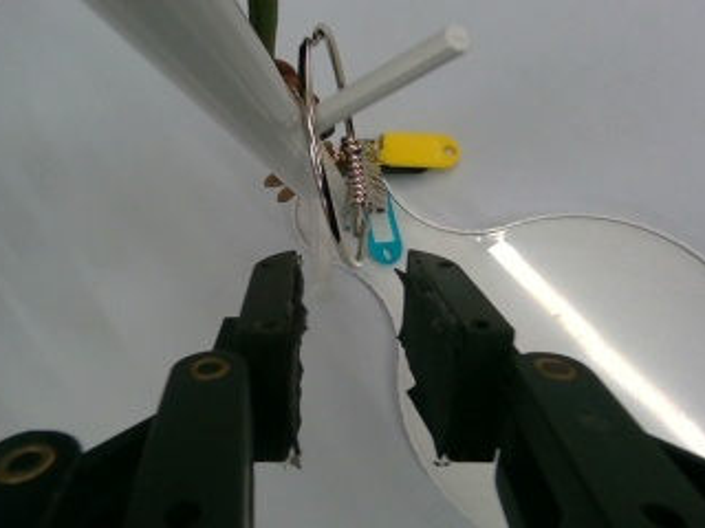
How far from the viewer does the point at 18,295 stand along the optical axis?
31.1 centimetres

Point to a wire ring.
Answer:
[324,133]

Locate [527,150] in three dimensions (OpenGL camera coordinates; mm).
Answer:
(93, 61, -264)

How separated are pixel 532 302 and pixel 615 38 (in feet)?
0.480

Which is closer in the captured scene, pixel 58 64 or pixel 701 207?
pixel 701 207

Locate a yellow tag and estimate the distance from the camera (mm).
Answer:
(417, 152), 259 mm

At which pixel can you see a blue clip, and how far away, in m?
[382,240], 0.264 m

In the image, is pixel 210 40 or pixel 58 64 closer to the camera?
pixel 210 40

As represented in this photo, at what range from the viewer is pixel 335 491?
26.7 centimetres

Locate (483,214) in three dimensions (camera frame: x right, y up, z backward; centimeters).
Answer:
(7.0, 2.7, -26.5)

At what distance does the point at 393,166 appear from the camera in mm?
259

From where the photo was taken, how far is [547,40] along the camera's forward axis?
0.267m

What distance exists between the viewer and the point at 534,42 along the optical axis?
26.9cm

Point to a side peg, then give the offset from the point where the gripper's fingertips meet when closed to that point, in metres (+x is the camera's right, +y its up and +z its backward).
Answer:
(391, 71), offset (0.010, 0.054, -0.007)

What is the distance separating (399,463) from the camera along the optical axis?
0.262 meters

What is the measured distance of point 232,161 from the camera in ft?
0.957

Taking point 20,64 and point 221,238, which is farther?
point 20,64

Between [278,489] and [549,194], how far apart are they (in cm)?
22.1

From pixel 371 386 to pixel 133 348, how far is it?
152 millimetres

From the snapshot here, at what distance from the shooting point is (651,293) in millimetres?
247

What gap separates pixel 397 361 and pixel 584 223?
0.120 m
